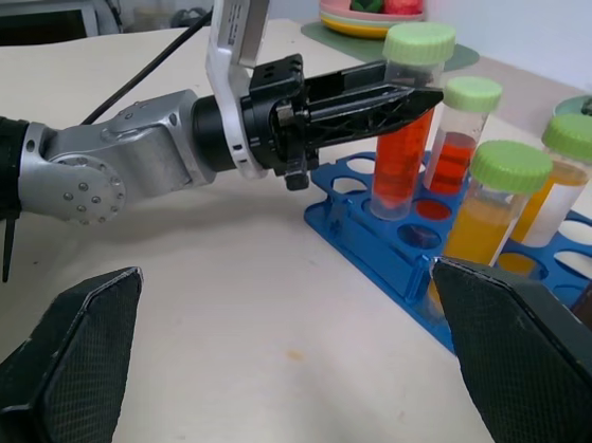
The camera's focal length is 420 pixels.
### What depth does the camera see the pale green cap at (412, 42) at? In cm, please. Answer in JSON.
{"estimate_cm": 21.7}

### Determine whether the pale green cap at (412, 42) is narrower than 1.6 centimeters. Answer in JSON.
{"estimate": false}

